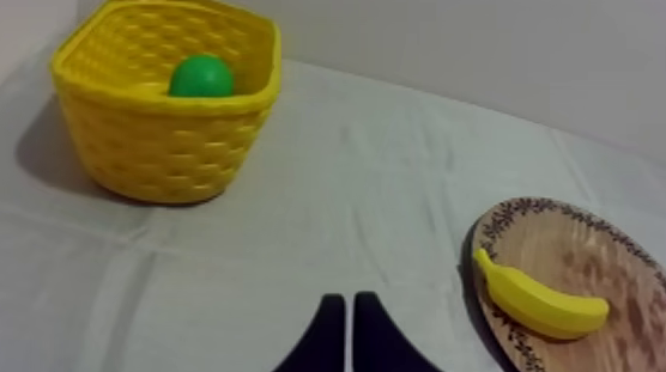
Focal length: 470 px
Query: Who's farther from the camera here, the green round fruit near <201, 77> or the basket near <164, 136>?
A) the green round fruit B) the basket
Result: A
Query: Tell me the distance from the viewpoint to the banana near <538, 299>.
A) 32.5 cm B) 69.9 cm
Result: A
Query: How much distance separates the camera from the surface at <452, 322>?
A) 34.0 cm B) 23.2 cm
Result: A
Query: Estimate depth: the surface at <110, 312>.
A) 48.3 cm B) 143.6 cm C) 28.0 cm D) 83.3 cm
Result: C
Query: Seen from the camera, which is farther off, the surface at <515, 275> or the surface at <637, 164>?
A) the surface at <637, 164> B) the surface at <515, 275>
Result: A
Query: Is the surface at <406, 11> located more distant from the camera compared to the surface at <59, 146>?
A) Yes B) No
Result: A
